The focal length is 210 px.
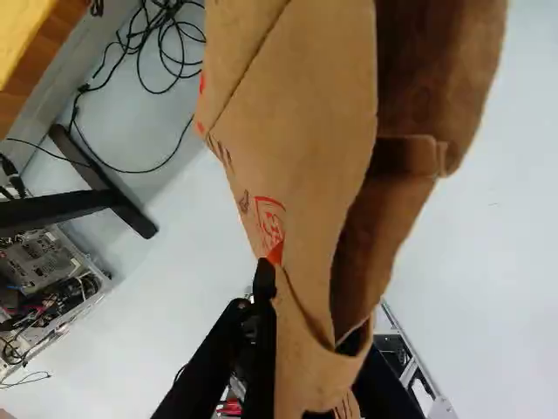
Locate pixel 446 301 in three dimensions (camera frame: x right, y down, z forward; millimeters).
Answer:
(715, 372, 919)

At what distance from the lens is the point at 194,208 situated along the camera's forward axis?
0.90 m

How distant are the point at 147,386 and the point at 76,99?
1.49 m

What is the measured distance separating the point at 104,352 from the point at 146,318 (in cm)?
39.6

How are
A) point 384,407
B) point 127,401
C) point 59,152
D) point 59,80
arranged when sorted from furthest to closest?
point 127,401, point 59,152, point 59,80, point 384,407

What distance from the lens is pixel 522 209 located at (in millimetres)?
802

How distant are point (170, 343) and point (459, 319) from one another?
4.669 ft

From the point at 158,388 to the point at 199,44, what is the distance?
1.72m

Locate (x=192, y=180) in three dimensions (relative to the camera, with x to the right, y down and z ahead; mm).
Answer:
(-393, -158, 870)

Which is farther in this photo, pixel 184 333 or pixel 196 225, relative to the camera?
pixel 184 333

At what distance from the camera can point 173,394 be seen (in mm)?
82

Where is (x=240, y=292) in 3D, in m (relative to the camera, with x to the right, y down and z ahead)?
(-0.217, 0.350, 0.979)

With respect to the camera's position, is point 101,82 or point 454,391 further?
point 454,391

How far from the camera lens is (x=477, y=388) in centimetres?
103.1

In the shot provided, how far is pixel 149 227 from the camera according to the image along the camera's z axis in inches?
35.48

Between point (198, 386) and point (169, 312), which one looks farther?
point (169, 312)

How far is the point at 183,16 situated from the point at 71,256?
1.06m

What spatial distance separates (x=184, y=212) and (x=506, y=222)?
133.5 cm

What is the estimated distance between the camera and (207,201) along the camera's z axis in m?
0.89

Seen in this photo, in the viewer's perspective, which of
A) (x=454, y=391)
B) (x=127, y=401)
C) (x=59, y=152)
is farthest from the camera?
(x=127, y=401)

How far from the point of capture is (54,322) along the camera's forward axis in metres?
0.70

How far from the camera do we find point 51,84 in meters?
0.72

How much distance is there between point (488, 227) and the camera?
0.83 m
